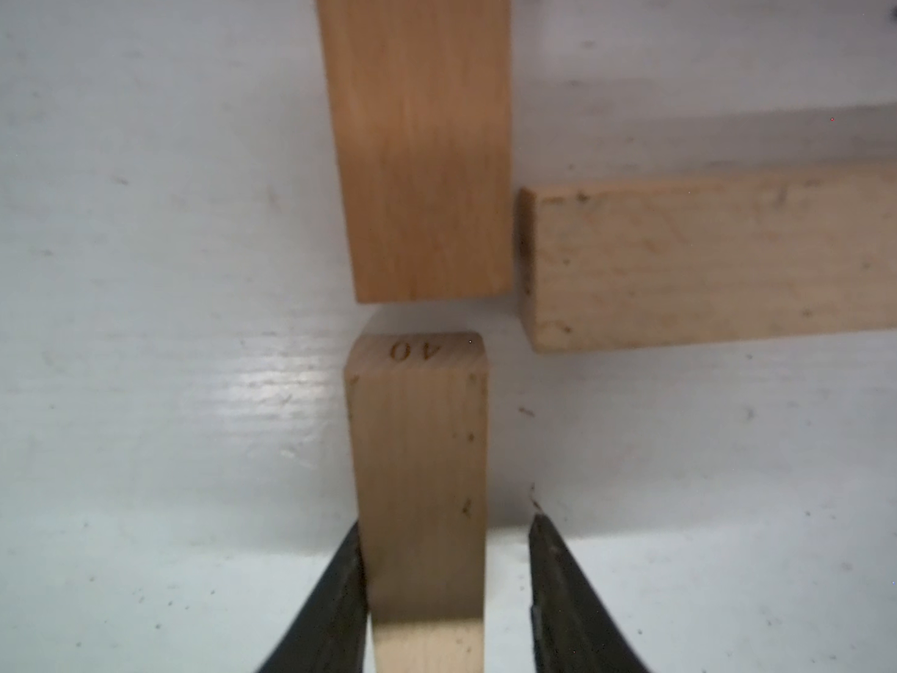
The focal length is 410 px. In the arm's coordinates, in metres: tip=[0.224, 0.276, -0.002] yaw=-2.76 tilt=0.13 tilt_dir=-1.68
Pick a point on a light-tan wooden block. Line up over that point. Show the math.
Light-tan wooden block: pixel (835, 247)
Going straight down, the gripper lands at: (446, 540)
Offset right in the image ≈ 0.053 m
Offset up in the image ≈ 0.068 m
Image right, in the arm's axes = (cos(yaw), sin(yaw)) = (cos(-2.76), sin(-2.76)) = (-0.928, -0.372)
Image up, in the arm's axes = (-sin(yaw), cos(yaw)) = (0.372, -0.928)
Move = offset right * image right + offset up * image up = 0.053 * (-0.928, -0.372) + 0.068 * (0.372, -0.928) = (-0.024, -0.083) m
Goal = tip + move = (0.224, 0.276) + (-0.024, -0.083) = (0.200, 0.193) m
Distance to move = sqrt((-0.024)^2 + (-0.083)^2) = 0.086 m
Lined up to begin with (within 0.02 m)? 0.086 >= 0.02, so no
